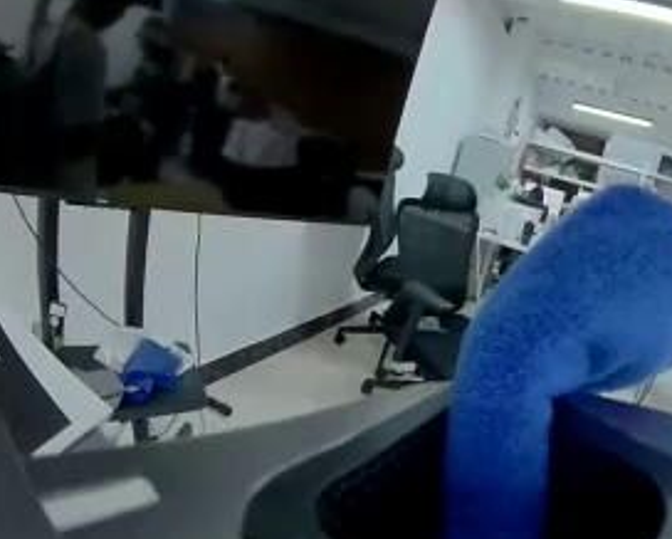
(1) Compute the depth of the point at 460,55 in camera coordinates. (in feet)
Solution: 8.3 ft.
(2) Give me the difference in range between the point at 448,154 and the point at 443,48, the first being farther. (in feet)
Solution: 2.1 ft.
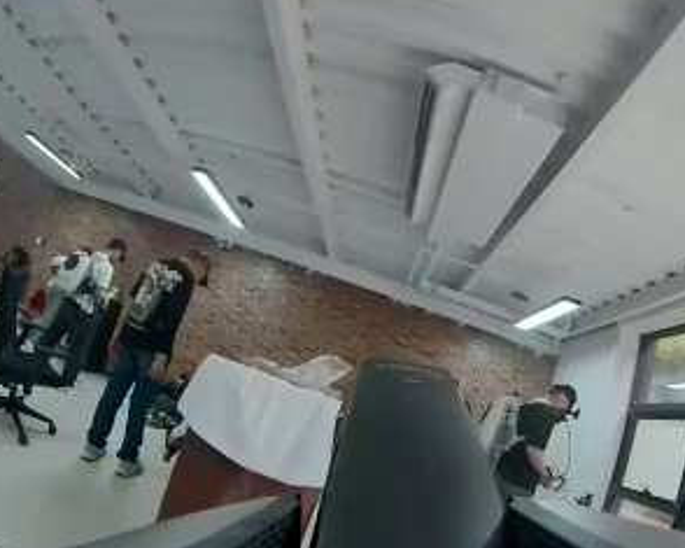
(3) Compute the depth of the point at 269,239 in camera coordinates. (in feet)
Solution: 15.6 ft.
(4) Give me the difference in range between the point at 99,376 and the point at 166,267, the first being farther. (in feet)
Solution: 5.3 ft.
